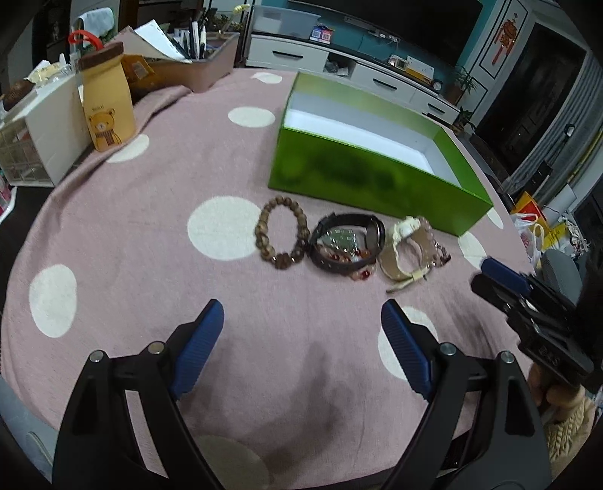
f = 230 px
In camera coordinates, the spot at pixel (x=263, y=391) has a depth of 13.1 centimeters.
The distance from the camera to the spot at pixel (x=423, y=153) is 38.8 centimeters.
The range from the camera to the spot at pixel (x=378, y=353) is 16.5 centimeters.
Relative to the camera, the spot at pixel (x=323, y=199) sits at a depth of 24.3 centimeters.
Measured from the camera, the spot at pixel (x=293, y=417) is 12.4 centimeters away.
The direct distance between the spot at pixel (x=263, y=391) and the spot at pixel (x=293, y=417) works out to 2.9 centimeters.
